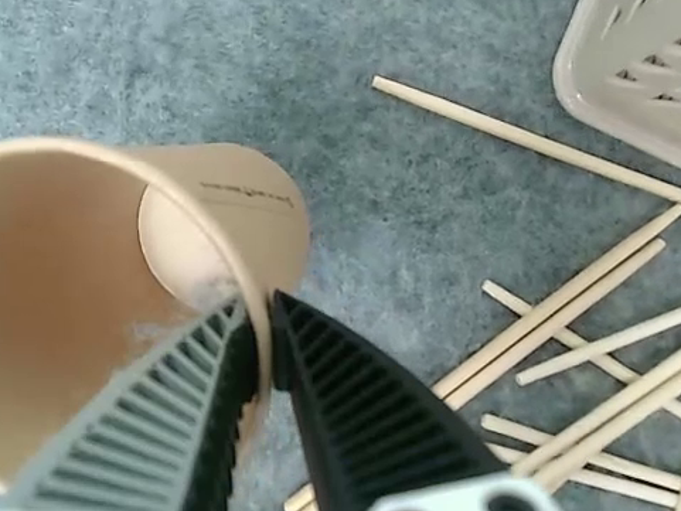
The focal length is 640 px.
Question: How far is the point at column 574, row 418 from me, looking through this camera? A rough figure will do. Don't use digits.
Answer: twenty-five centimetres

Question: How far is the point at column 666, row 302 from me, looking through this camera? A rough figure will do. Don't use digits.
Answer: twenty-five centimetres

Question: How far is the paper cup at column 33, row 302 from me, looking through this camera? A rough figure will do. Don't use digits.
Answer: sixteen centimetres

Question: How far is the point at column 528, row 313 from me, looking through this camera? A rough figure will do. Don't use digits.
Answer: twenty-four centimetres

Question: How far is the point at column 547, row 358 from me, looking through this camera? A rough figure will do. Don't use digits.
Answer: twenty-five centimetres

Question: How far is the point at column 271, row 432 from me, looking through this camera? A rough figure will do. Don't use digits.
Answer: twenty-four centimetres

